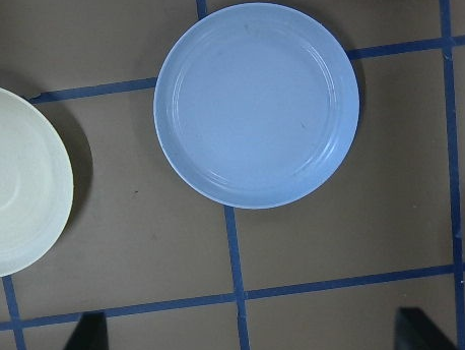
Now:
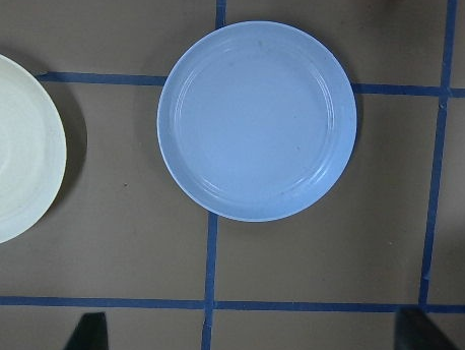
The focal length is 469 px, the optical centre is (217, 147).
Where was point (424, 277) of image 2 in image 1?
[456, 235]
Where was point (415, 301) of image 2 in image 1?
[450, 261]
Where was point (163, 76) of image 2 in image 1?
[155, 77]
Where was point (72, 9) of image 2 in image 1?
[53, 27]
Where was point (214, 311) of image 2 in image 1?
[246, 302]
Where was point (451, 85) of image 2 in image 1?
[453, 34]
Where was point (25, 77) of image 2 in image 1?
[19, 103]
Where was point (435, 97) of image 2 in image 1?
[437, 49]
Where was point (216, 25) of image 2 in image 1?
[199, 16]
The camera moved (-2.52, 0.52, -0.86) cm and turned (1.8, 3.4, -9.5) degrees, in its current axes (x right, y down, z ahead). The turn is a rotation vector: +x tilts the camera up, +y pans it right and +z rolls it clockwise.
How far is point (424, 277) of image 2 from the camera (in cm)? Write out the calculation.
Match in image 1: (456, 235)
Lens distortion: small
With the camera's turn undone = (456, 235) rotated by (-1.8, -3.4, 9.5) degrees = (405, 283)
Shift in x = 405 − 424 = -19 px
Pixels from centre = 405 − 217 = 188 px
Depth = (focal length × move right − pixels from centre × move ahead) ÷ shift = (469 × (-2.52) − 188 × (-0.86)) ÷ (-19) = (-1181.88 − (-161.68)) ÷ (-19) = -1020.2 ÷ (-19) = 53.7 cm
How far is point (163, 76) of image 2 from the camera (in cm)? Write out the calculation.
Match in image 1: (155, 77)
Lens distortion: small
With the camera's turn undone = (155, 77) rotated by (-1.8, -3.4, 9.5) degrees = (138, 80)
Shift in x = 138 − 163 = -25 px
Pixels from centre = 138 − 217 = -79 px
Depth = (focal length × move right − pixels from centre × move ahead) ÷ shift = (469 × (-2.52) − (-79) × (-0.86)) ÷ (-25) = (-1181.88 − 67.94) ÷ (-25) = -1249.82 ÷ (-25) = 50.0 cm
